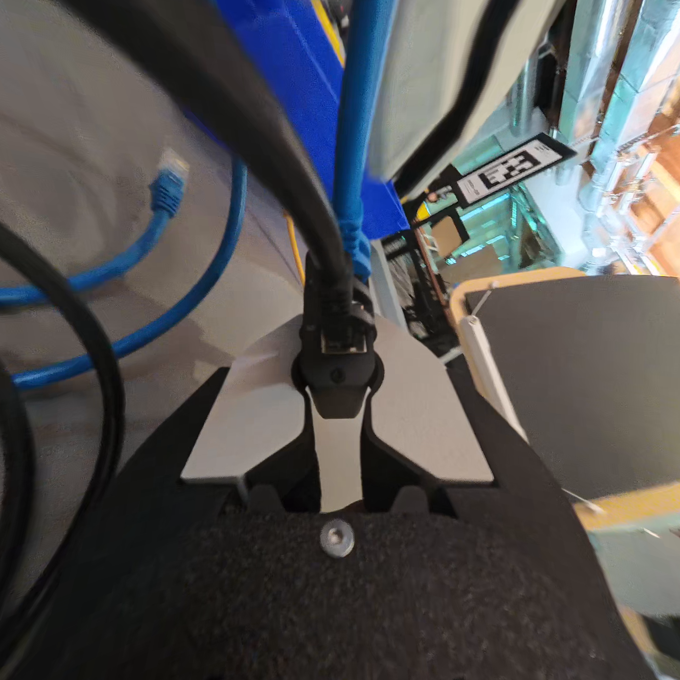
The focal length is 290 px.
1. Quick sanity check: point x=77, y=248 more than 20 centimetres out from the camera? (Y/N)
N
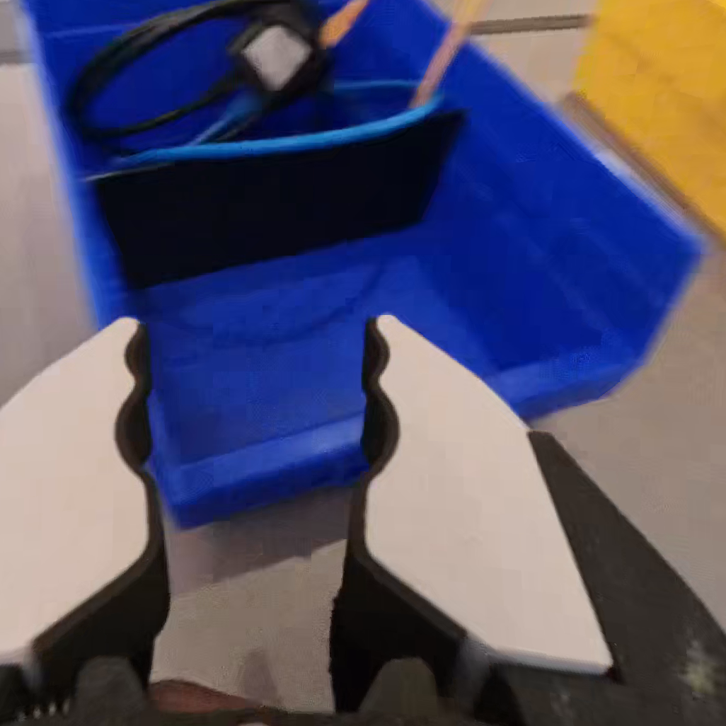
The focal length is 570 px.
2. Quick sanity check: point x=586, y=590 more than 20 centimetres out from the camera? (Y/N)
N
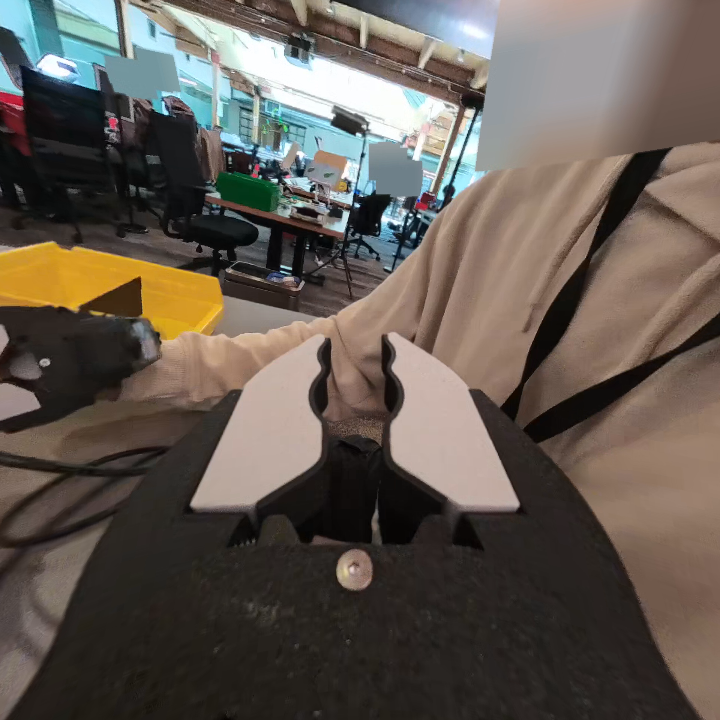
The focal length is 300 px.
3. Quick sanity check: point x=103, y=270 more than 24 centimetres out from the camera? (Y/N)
Y
